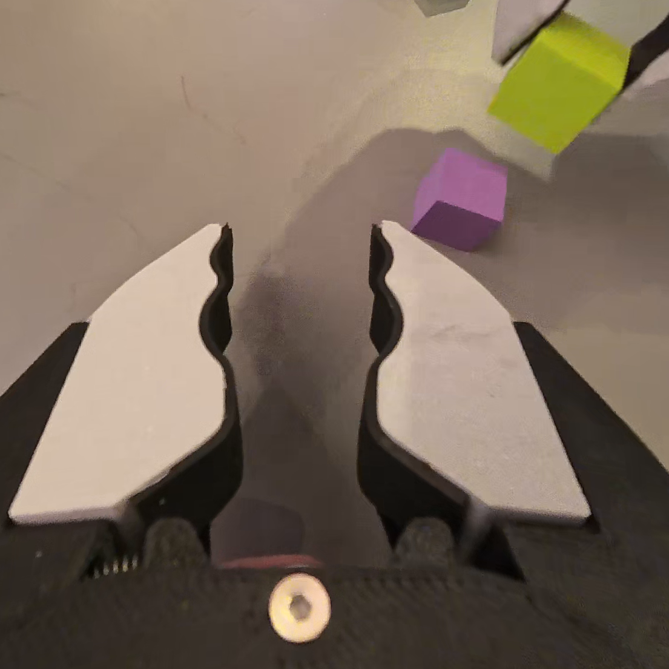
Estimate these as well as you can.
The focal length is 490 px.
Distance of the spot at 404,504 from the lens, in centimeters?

The camera is 7.6 cm from the spot at 404,504.

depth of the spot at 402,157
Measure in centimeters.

The spot at 402,157 sits about 20.1 cm away.

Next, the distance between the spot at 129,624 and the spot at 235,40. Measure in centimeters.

Around 21.8 cm.

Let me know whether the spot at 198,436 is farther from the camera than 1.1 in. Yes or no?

yes

